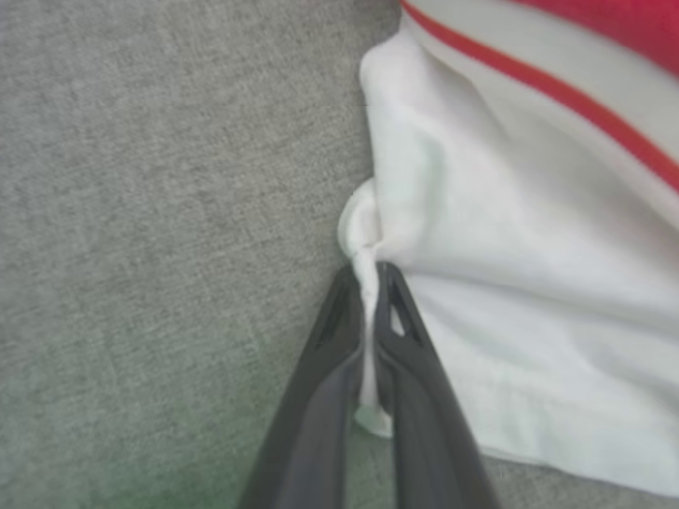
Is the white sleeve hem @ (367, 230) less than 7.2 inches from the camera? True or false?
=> True
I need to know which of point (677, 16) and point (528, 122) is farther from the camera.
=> Point (528, 122)
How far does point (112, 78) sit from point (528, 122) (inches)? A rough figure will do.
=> 3 inches
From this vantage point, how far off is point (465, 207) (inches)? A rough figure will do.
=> 4 inches
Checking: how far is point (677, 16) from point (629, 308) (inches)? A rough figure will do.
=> 2 inches
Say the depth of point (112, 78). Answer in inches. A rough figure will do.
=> 4 inches
